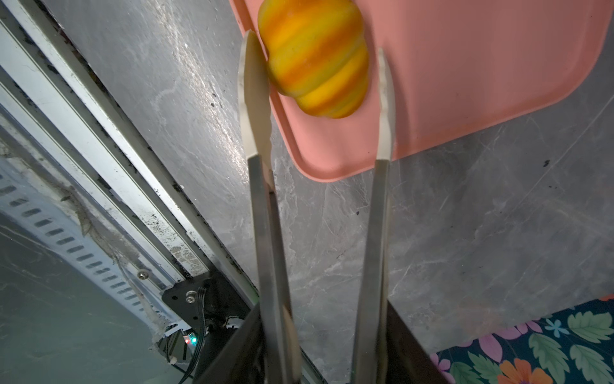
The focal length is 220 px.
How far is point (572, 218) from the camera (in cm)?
28.7
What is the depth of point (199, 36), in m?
0.152
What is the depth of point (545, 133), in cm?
22.2
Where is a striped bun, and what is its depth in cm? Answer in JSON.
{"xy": [316, 56], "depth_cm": 12.2}
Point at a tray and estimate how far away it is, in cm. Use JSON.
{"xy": [465, 83], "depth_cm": 18.6}
